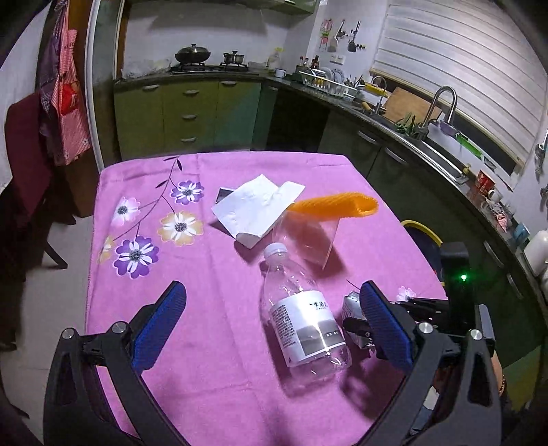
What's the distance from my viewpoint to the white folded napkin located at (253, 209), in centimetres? 32.7 cm
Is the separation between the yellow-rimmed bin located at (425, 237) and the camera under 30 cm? No
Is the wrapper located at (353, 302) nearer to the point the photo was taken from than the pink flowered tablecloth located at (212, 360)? No
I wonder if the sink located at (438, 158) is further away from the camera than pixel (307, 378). Yes
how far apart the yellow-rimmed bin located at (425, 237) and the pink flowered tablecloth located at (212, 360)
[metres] 0.657 m
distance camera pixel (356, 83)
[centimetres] 129.1 cm
